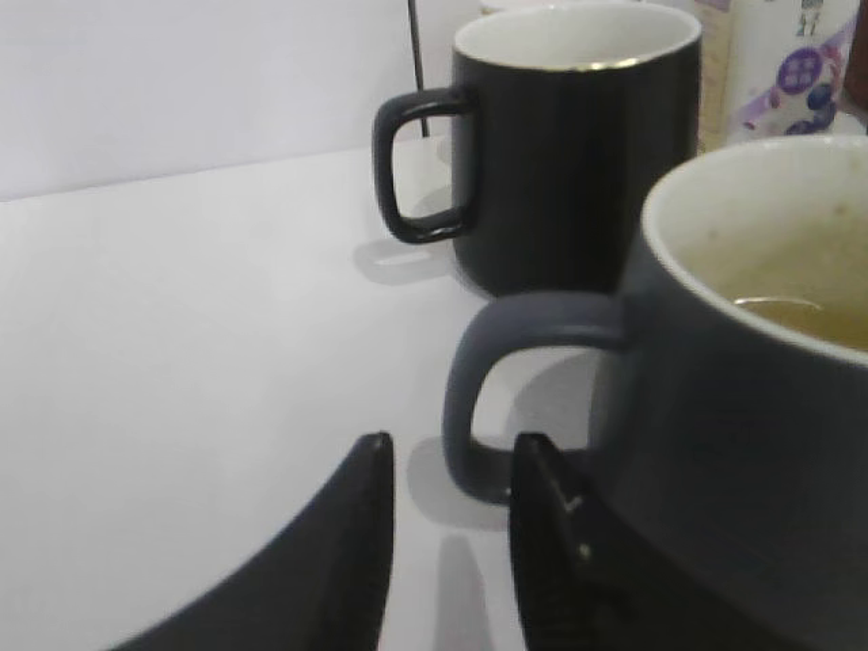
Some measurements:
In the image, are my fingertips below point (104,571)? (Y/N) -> N.
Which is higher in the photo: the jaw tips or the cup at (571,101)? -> The cup at (571,101).
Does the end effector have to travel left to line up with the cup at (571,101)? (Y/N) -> N
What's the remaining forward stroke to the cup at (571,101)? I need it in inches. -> About 4.2 inches.
